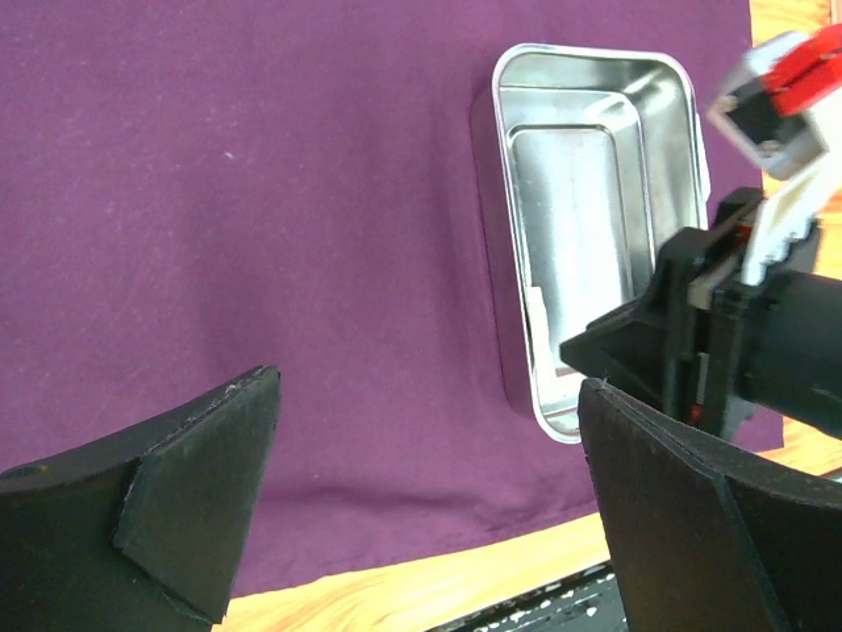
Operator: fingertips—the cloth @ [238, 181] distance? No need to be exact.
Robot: 0.19 m
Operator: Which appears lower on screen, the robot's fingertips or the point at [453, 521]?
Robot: the point at [453, 521]
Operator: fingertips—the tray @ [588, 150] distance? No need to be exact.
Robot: 0.29 m
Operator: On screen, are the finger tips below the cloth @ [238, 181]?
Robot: yes
